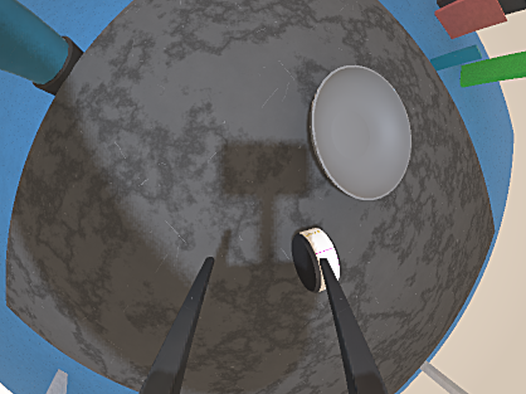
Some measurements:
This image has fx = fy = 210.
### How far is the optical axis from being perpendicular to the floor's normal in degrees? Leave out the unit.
73

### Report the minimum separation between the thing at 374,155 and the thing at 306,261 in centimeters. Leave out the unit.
5.7

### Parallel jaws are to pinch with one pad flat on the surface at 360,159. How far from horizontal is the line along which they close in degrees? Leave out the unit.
85

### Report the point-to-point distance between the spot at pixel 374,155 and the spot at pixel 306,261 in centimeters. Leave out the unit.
20.9

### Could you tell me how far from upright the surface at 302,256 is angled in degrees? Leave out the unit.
0

